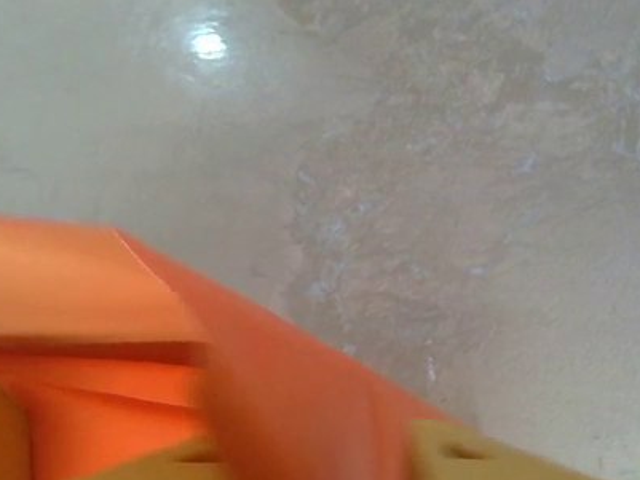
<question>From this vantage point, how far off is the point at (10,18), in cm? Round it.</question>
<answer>43cm</answer>
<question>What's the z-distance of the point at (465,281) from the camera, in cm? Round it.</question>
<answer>27cm</answer>
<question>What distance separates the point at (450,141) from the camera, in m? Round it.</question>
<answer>0.29m</answer>
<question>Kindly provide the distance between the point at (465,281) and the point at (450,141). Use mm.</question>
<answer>66mm</answer>
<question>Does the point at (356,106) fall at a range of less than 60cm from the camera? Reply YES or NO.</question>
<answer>YES</answer>
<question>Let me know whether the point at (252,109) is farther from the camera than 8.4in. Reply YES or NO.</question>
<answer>YES</answer>
